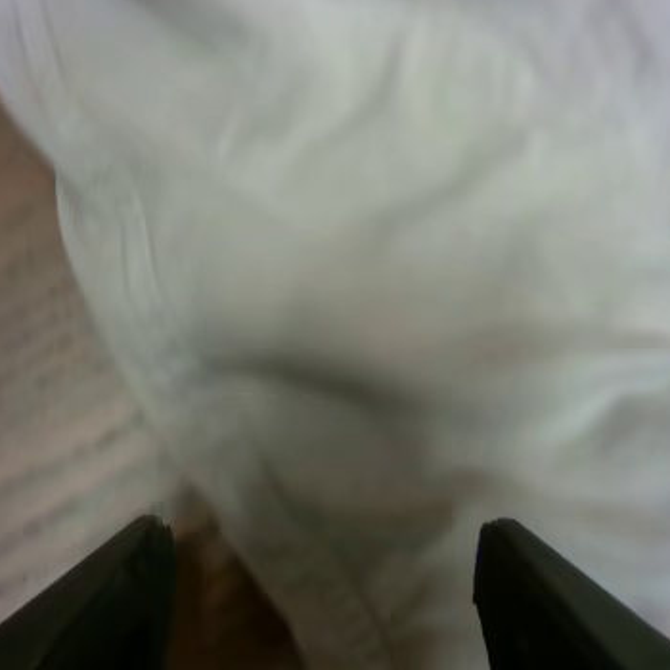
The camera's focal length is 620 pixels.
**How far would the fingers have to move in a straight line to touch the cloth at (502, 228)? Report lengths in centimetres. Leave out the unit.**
7.6

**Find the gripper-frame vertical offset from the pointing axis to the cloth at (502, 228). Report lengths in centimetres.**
up by 3.5

